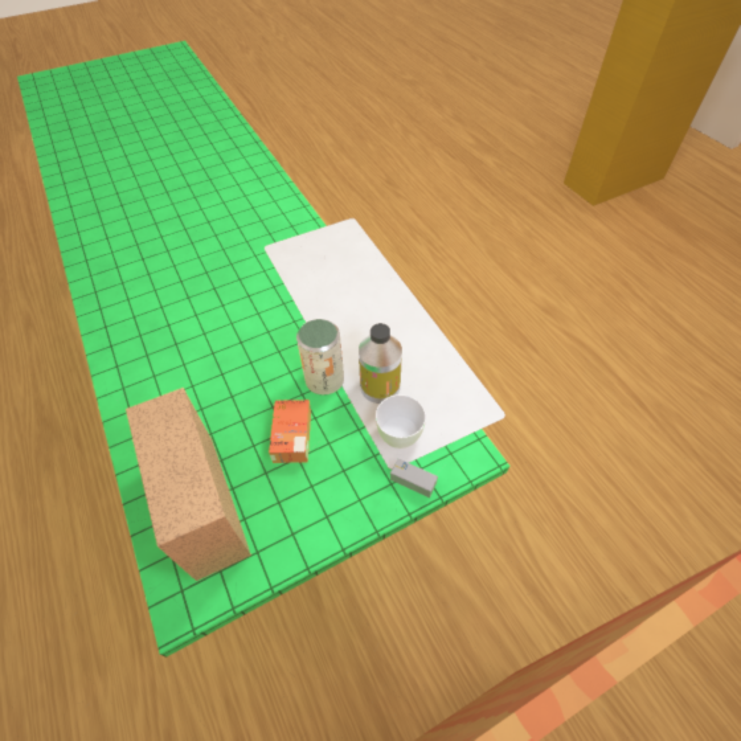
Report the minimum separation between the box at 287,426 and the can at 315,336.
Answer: About 3.2 cm.
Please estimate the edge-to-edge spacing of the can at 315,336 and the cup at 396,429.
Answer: About 9.2 cm.
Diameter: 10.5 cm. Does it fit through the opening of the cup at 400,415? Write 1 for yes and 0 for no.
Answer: 0
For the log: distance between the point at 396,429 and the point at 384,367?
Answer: About 10.9 cm.
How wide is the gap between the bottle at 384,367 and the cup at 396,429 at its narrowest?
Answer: About 2.4 cm.
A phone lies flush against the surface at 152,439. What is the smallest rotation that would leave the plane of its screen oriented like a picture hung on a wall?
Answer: About 90 deg.
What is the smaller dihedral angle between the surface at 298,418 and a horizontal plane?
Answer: About 0 deg.
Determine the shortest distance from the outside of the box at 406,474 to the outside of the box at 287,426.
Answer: About 12.8 cm.
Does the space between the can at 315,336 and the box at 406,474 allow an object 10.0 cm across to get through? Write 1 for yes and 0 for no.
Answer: 1
